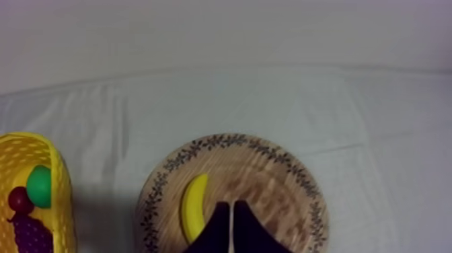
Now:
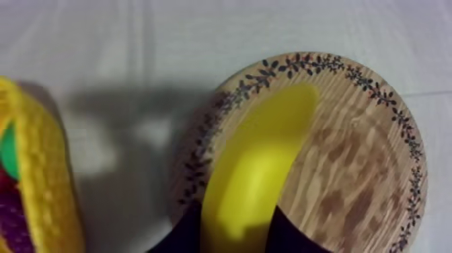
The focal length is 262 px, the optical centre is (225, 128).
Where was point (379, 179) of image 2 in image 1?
[282, 213]
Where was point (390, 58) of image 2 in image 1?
[289, 131]
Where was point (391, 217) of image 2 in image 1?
[298, 240]
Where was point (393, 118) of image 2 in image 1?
[288, 170]
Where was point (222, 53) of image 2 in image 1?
[170, 137]
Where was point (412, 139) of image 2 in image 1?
[307, 183]
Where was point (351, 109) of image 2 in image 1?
[254, 167]
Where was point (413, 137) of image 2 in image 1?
[308, 182]
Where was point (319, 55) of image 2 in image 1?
[229, 135]
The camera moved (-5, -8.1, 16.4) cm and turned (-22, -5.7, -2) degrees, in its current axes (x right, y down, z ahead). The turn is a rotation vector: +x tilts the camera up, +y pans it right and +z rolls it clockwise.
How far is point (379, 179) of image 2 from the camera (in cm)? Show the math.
Match in image 1: (282, 213)
Lens distortion: too large to triangulate
Depth ≈ 27.6 cm
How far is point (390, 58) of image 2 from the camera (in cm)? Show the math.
Match in image 1: (289, 131)
Lens distortion: too large to triangulate
Depth ≈ 30.2 cm
